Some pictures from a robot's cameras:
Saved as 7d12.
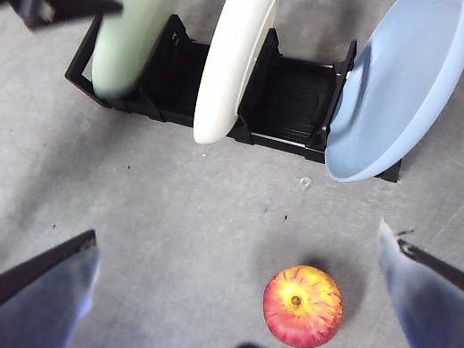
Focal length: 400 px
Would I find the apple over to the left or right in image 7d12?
Right

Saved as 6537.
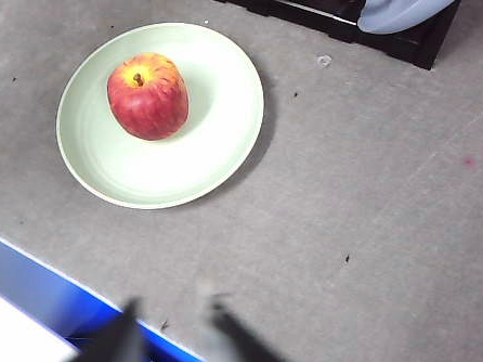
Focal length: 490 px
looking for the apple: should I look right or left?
Left

